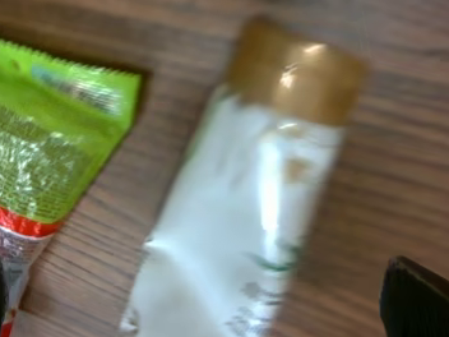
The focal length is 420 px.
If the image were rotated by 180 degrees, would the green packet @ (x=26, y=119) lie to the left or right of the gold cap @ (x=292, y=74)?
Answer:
right
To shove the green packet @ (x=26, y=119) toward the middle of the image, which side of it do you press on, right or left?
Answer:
left
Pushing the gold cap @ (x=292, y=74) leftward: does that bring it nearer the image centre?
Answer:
yes
